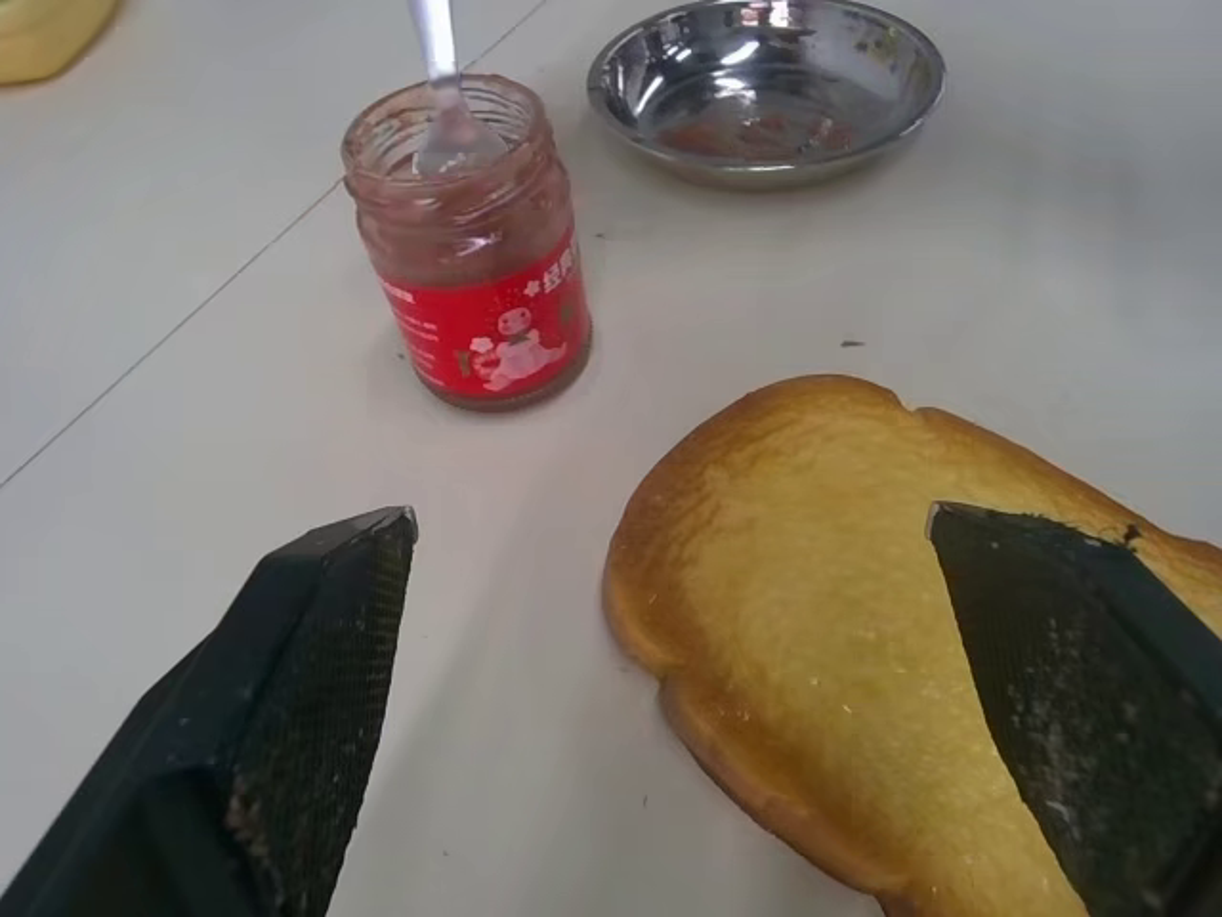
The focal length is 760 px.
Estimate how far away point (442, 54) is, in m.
0.188
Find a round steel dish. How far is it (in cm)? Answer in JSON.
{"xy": [764, 86], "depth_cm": 33.0}
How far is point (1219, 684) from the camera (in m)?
0.058
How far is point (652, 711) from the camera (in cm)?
17.5
